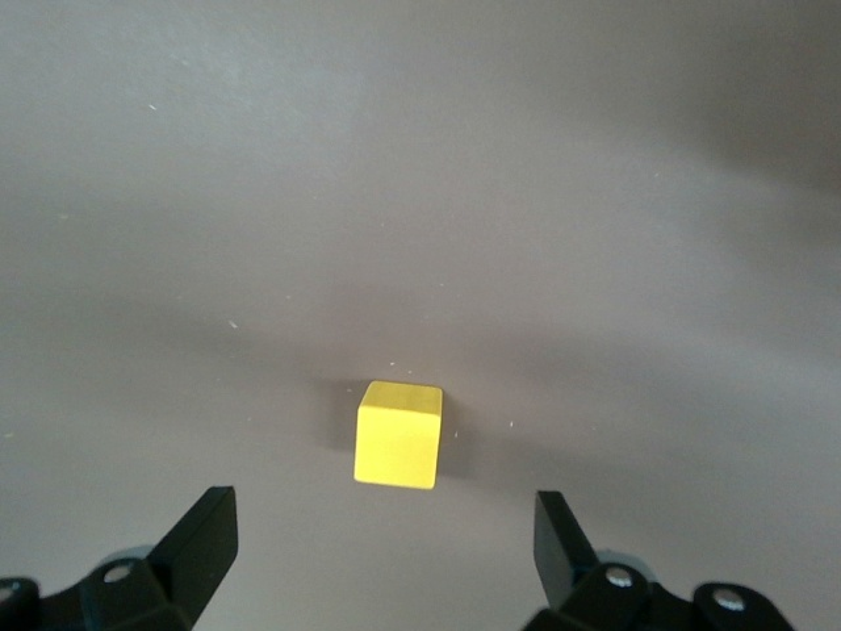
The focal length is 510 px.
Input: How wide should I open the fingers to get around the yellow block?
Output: Looks like 1.9 in.
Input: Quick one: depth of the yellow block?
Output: It's roughly 11.7 in from the lens.
